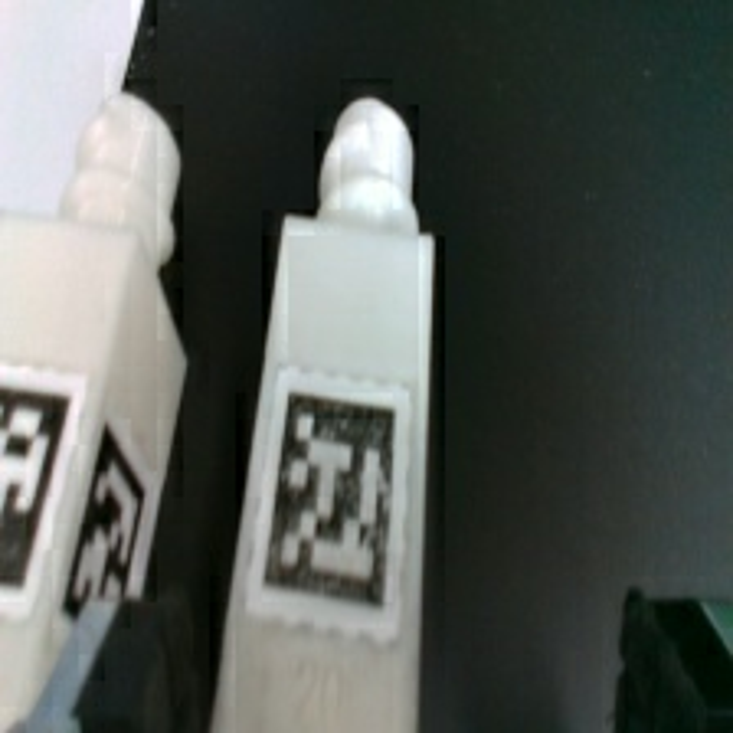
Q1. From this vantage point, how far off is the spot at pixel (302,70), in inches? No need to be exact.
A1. About 6 in.

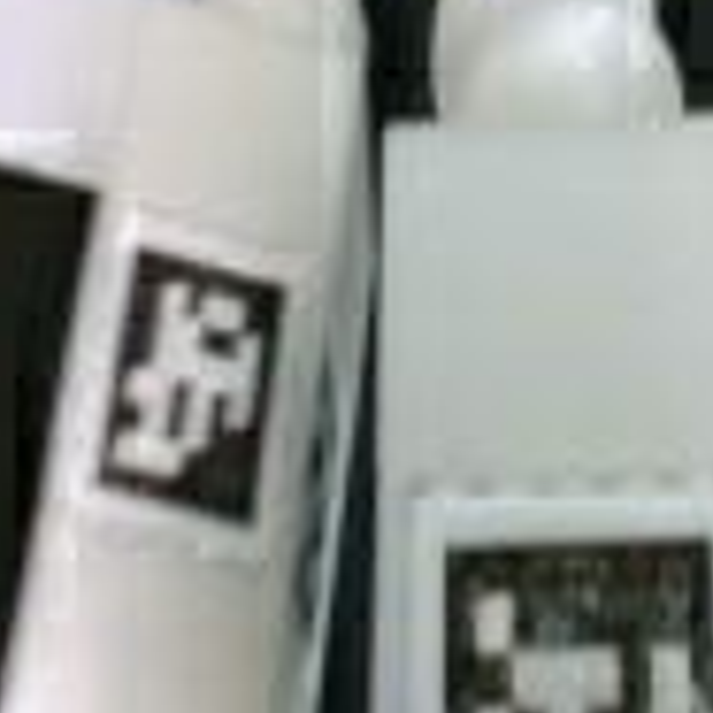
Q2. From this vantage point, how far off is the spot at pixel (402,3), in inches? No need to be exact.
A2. About 8 in.

